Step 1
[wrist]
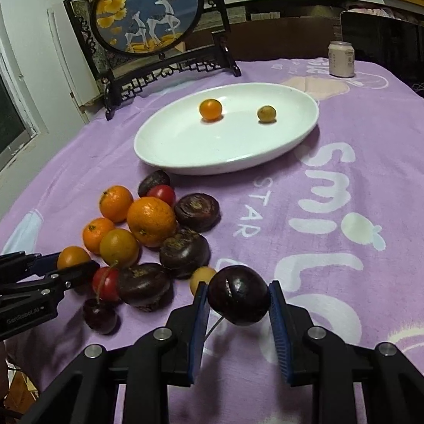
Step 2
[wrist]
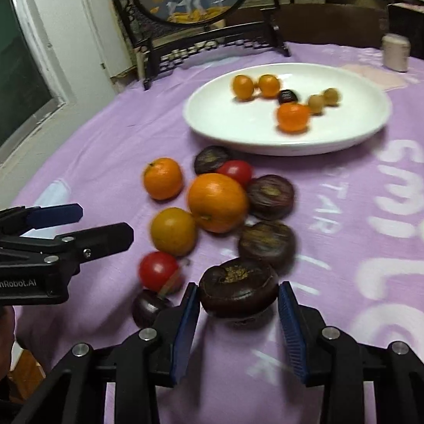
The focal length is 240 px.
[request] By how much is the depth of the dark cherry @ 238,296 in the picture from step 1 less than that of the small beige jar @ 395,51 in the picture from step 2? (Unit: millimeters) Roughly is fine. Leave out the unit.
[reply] 220
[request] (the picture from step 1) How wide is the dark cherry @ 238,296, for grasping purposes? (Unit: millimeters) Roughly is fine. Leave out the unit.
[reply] 32
